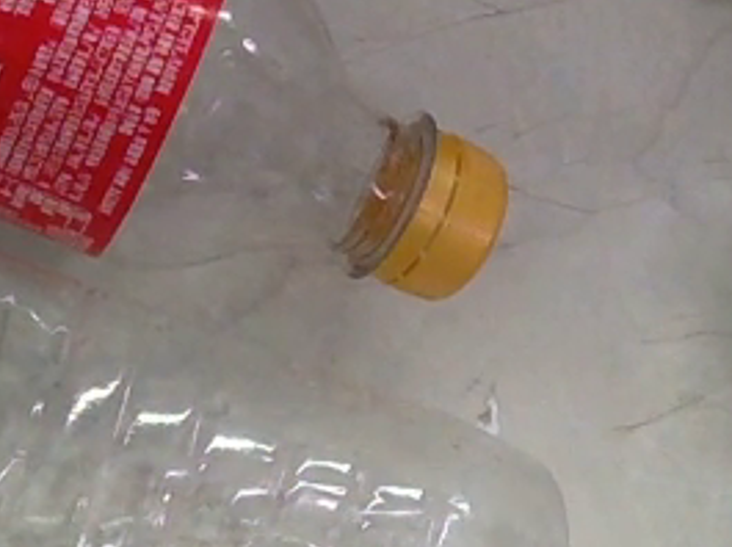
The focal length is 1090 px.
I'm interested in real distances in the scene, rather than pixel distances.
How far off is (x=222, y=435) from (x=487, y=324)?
0.090 meters

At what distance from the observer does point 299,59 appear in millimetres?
170

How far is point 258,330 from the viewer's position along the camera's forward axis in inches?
8.55

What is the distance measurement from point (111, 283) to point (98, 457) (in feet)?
0.186

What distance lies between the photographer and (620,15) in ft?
0.861

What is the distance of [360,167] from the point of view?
7.32 inches

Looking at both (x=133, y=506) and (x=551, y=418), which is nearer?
(x=133, y=506)

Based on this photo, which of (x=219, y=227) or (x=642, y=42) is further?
(x=642, y=42)

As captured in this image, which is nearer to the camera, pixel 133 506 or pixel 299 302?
pixel 133 506

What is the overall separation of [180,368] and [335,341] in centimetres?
6.3

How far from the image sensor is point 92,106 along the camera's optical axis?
0.153 meters

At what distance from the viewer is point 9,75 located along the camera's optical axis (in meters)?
0.149

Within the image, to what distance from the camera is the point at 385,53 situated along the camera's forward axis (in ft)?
0.775

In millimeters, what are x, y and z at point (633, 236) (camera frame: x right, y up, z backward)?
(62, 9, -256)

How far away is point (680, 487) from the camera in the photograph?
251 millimetres

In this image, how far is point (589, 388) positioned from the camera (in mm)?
245

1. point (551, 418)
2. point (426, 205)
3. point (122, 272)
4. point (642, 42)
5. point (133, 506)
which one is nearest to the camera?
point (133, 506)

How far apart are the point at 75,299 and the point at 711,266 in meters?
0.161

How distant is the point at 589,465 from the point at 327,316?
0.069m

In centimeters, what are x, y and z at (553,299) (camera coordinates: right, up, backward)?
(4.2, -0.6, -24.5)

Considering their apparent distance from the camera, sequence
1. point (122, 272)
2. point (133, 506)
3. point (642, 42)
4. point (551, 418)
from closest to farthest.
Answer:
point (133, 506), point (122, 272), point (551, 418), point (642, 42)

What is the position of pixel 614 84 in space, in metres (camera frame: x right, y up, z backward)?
(0.059, 0.045, -0.259)

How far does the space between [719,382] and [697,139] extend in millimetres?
59
